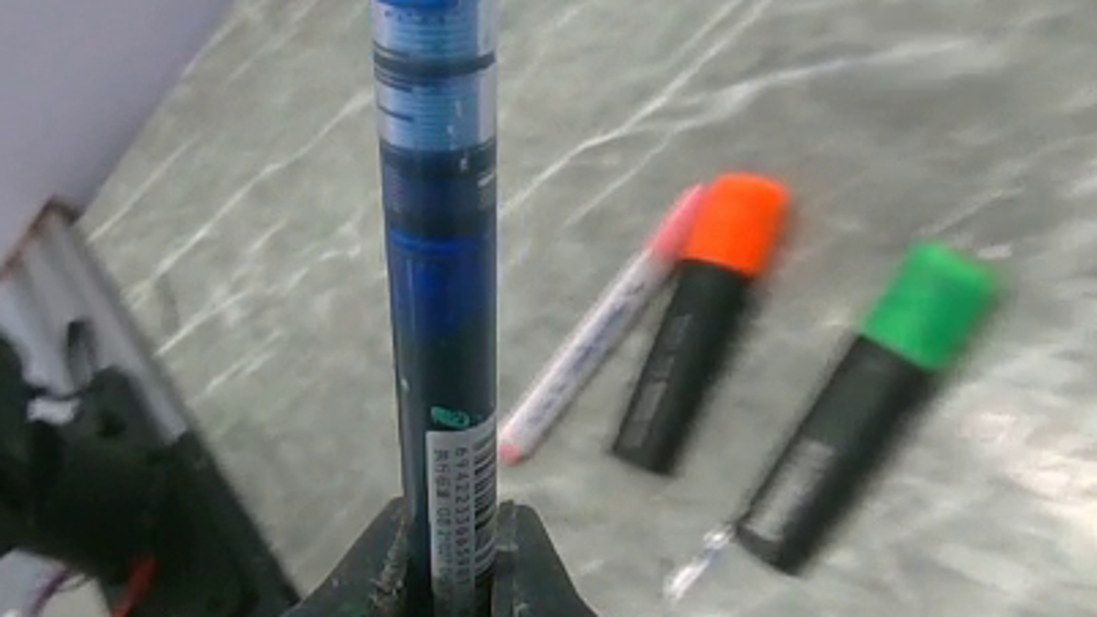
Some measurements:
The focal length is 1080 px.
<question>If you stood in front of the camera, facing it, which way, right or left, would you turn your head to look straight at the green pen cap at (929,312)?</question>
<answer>left</answer>
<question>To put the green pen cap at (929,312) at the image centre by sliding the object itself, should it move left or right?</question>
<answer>left</answer>
